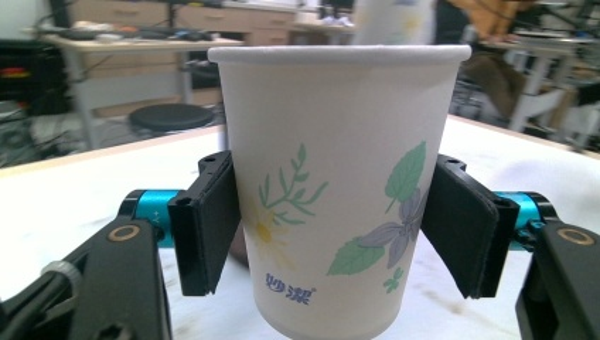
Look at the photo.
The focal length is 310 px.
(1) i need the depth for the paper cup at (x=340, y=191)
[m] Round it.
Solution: 0.07 m
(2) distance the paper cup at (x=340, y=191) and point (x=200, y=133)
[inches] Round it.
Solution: 17 in
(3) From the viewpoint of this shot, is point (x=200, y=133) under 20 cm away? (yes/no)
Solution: no
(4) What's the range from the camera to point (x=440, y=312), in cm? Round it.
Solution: 19 cm
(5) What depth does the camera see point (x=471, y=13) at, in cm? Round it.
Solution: 249 cm
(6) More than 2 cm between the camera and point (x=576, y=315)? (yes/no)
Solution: yes
